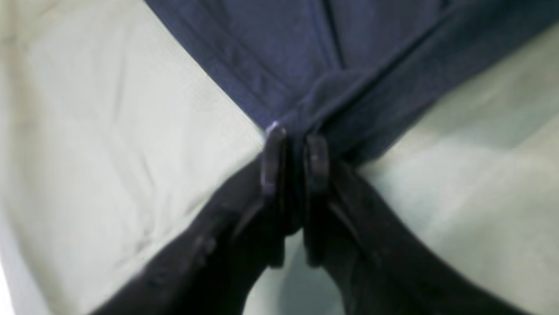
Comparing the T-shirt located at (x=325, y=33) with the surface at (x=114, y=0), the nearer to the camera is the T-shirt located at (x=325, y=33).
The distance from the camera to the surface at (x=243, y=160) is 24.6 cm.
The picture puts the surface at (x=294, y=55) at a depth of 23.3 cm.
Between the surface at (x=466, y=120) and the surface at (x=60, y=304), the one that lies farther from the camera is the surface at (x=60, y=304).
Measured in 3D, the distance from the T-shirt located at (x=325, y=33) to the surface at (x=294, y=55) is 2.7 cm.
